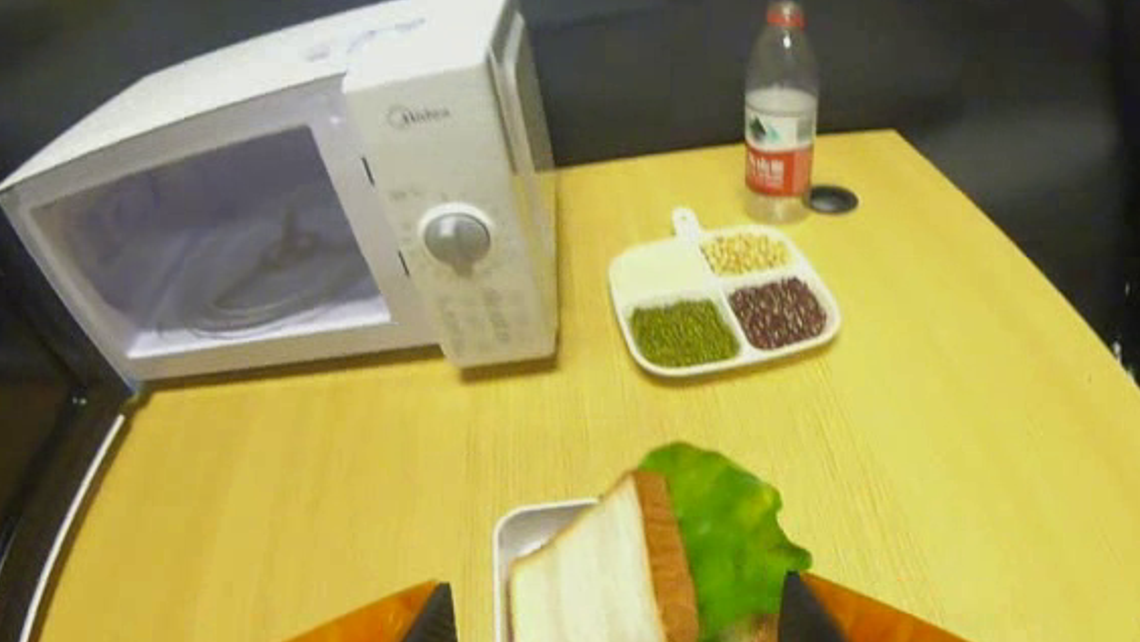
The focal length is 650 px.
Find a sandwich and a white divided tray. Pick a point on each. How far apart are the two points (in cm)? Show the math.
Sandwich: pixel (681, 626), depth ≈ 20.9 cm
White divided tray: pixel (663, 272), depth ≈ 51.3 cm
Gap across the image ≈ 17.0 cm
Depth gap = 51.3 − 20.9 = 30.4 cm
Total distance = √(gap across the image² + depth gap²) = √(17.0² + 30.4²) = 34.8 cm
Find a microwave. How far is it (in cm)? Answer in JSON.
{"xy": [286, 211], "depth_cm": 56.5}
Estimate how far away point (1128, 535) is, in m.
0.273
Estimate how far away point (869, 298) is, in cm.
47.2
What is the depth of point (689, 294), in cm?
48.9
